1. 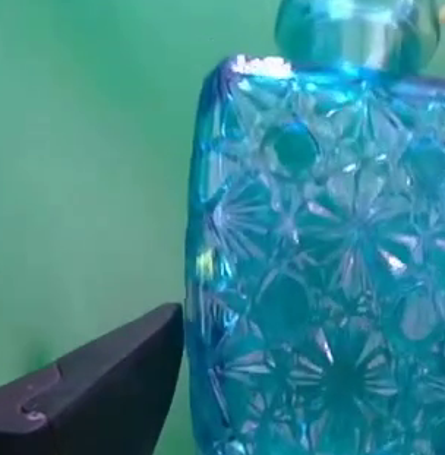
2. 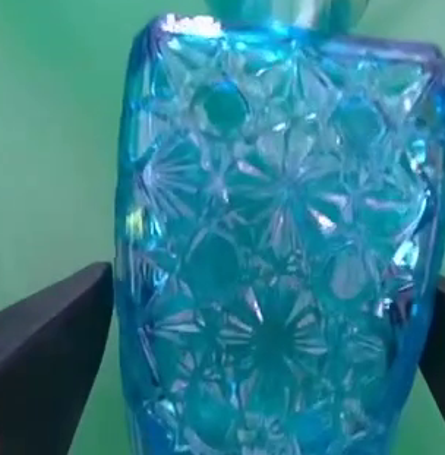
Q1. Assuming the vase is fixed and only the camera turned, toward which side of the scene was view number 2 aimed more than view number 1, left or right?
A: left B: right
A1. B

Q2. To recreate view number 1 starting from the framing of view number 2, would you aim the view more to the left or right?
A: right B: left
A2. B

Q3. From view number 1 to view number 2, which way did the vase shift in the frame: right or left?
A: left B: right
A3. A

